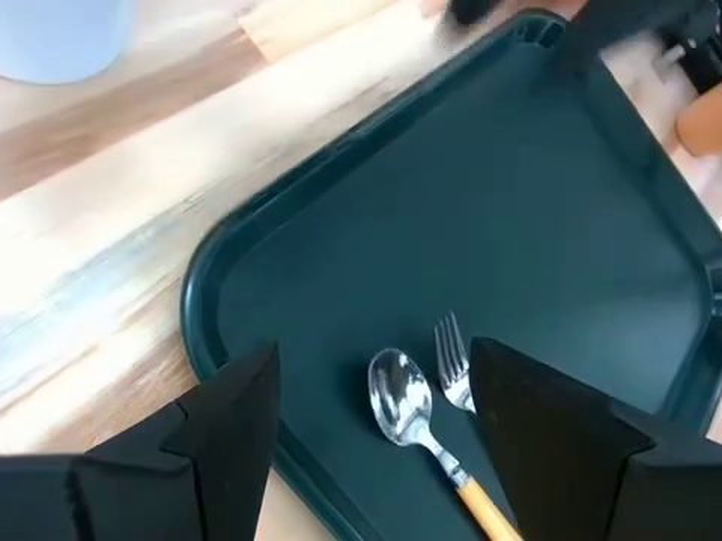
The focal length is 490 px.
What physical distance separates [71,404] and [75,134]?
137 millimetres

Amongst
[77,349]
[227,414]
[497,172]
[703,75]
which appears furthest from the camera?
[703,75]

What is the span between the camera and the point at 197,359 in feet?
0.759

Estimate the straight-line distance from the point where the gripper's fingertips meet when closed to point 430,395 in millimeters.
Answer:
212

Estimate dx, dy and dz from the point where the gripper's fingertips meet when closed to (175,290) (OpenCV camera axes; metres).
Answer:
(-0.100, -0.010, 0.138)

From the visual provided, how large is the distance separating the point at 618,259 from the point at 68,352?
0.426 metres

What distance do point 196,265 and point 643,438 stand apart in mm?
214

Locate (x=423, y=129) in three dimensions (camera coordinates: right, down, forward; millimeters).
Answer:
(45, -103, 360)

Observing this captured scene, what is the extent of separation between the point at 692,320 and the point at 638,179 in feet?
0.464

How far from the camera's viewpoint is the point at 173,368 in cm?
23.8

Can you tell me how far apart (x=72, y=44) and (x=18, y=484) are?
26.1cm

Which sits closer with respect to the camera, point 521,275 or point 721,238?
point 521,275

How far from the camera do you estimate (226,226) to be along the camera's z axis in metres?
0.251

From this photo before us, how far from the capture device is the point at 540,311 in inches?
14.80

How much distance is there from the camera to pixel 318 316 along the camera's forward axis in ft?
0.927

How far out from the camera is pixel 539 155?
0.421 metres

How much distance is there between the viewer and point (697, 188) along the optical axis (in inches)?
21.08

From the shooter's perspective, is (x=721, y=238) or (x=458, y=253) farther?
(x=721, y=238)

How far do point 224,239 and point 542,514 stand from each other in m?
0.206

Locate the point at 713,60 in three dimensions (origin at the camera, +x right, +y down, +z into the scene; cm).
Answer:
(39.9, -23.8, 57.8)

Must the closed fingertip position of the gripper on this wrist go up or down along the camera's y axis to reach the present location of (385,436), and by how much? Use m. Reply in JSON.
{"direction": "down", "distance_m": 0.077}

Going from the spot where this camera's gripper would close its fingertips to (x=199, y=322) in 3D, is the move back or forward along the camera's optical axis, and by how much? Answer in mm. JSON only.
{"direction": "forward", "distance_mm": 126}

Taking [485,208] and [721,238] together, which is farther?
[721,238]

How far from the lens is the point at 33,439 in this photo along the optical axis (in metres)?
0.202

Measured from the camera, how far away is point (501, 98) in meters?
0.414

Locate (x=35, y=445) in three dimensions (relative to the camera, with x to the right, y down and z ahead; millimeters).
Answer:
(-143, 77, 202)

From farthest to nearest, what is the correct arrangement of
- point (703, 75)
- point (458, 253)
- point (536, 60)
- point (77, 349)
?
point (703, 75) → point (536, 60) → point (458, 253) → point (77, 349)
